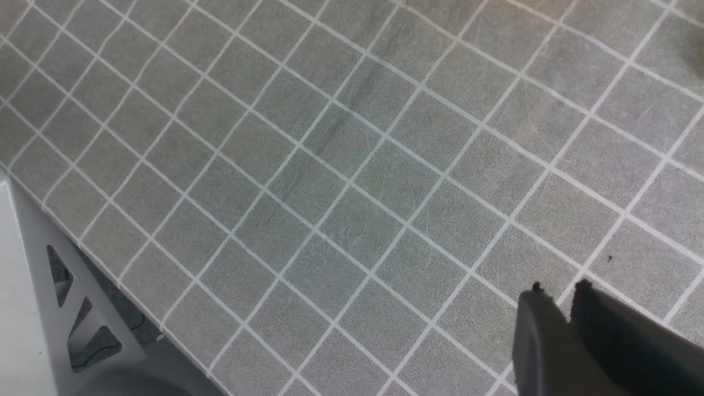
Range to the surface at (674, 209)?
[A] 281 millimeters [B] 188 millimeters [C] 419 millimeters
[A]
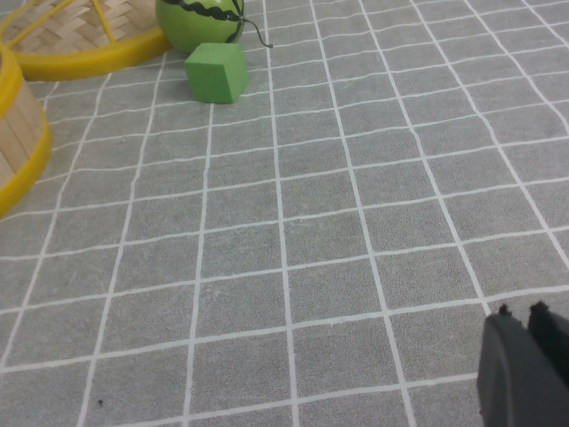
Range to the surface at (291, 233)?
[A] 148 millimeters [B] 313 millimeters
[B]
